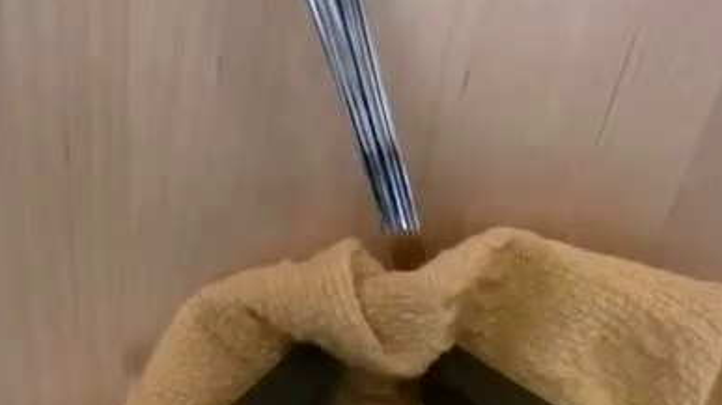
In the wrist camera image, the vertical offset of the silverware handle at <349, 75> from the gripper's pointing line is 5 cm up.
